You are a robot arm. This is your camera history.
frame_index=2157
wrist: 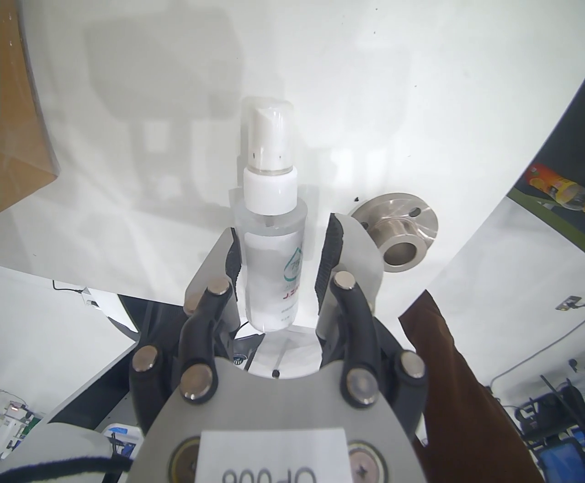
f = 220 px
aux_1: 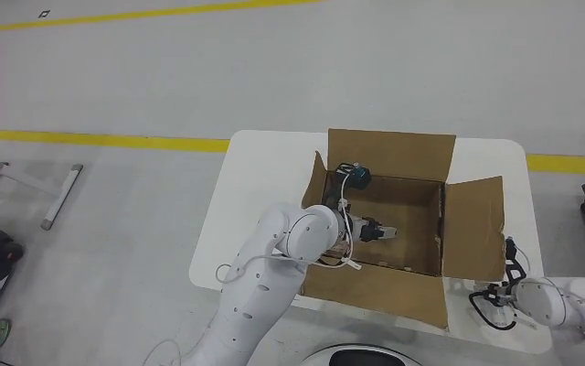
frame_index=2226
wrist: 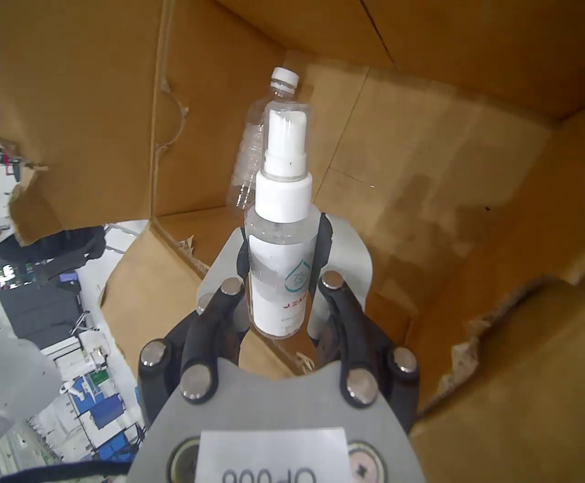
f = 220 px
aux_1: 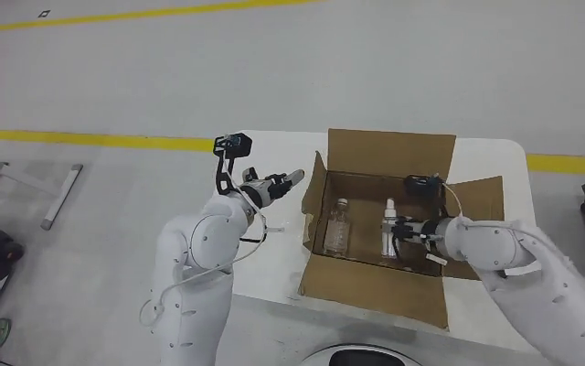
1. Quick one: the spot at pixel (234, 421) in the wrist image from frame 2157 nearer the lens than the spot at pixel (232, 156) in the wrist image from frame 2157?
yes
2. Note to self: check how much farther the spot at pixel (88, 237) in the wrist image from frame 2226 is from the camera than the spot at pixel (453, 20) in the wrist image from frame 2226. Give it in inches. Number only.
54.7
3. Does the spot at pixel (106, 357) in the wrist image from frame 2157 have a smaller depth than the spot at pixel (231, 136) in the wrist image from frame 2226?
no
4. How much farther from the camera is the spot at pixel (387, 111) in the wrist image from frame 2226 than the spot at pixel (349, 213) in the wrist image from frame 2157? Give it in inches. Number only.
3.1
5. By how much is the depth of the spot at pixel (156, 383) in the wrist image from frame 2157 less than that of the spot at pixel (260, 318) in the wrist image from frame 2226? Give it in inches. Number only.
3.1
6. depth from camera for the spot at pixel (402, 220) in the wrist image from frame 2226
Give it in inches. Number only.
9.1
